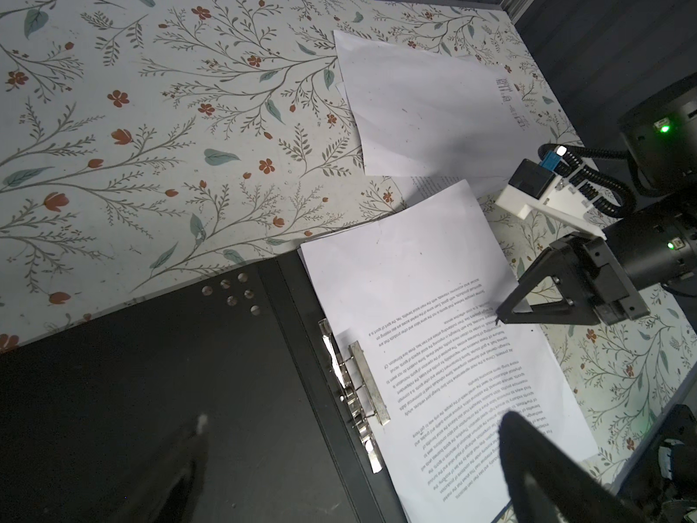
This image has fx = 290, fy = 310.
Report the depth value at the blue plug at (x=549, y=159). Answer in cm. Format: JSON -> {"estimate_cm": 26.7}
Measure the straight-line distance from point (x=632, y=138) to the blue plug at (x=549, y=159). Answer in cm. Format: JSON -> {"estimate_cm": 5.6}
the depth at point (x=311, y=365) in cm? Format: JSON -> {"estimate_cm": 26.2}
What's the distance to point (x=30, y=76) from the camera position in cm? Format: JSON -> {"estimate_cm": 26.0}
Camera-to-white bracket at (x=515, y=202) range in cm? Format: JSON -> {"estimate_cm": 27.2}
